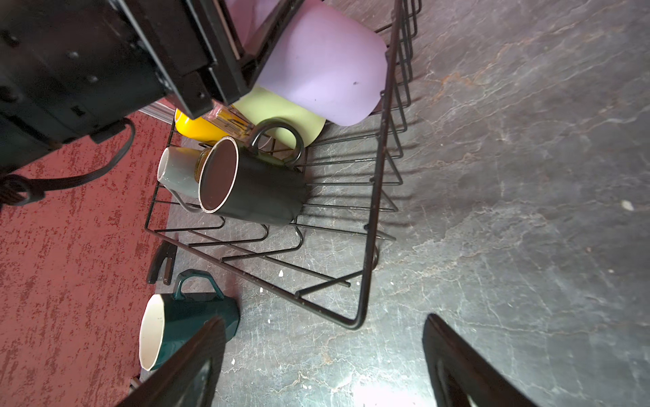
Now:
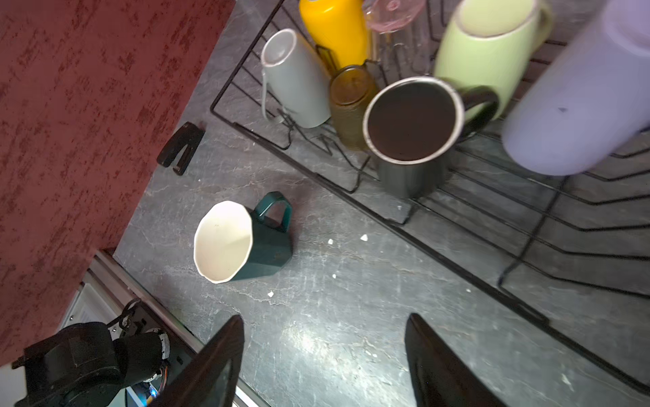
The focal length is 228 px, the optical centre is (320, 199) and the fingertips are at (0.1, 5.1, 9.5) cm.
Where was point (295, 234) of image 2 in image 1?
[239, 296]
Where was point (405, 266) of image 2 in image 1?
[311, 284]
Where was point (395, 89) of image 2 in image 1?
[212, 155]
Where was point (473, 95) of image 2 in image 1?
[258, 129]
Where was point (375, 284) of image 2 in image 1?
[295, 313]
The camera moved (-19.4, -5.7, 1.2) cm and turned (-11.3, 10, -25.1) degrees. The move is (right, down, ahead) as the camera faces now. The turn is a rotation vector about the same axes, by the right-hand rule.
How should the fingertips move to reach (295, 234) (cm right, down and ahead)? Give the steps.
Same point in image 1: (239, 296)
Lens distortion: small
With the camera's turn undone = (239, 296) rotated by (11.3, -10, 25.1) degrees = (171, 201)
Parallax in x = 171 - 295 = -124 px
Pixels from centre = 171 - 320 = -149 px
Depth = (focal length * move right - pixels from centre * move ahead) / parallax = (228 * (-19.4) - (-149) * 1.2) / (-124) = (-4423.2 - (-178.8)) / (-124) = -4244.4 / (-124) = 34.2 cm
Right of the camera: about -3.8 cm
Down from the camera: about 4.9 cm
From the fingertips = (right, down, depth) - fingertips = (-3.8, 4.9, 34.2) - (0.1, 5.1, 9.5) = (-3.9, -0.2, 24.7) cm
Would the fingertips close on that exact spot? no
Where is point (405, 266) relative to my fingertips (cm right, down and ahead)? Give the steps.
Same point in image 1: (311, 284)
Lens distortion: small
With the camera's turn undone = (311, 284) rotated by (11.3, -10, 25.1) degrees = (247, 219)
Parallax in x = 247 - 405 = -158 px
Pixels from centre = 247 - 320 = -73 px
Depth = (focal length * move right - pixels from centre * move ahead) / parallax = (228 * (-19.4) - (-73) * 1.2) / (-158) = (-4423.2 - (-87.6)) / (-158) = -4335.6 / (-158) = 27.4 cm
Right of the camera: about 10.2 cm
Down from the camera: about 7.5 cm
From the fingertips = (right, down, depth) - fingertips = (10.2, 7.5, 27.4) - (0.1, 5.1, 9.5) = (10.1, 2.4, 17.9) cm
Would the fingertips close on that exact spot? no
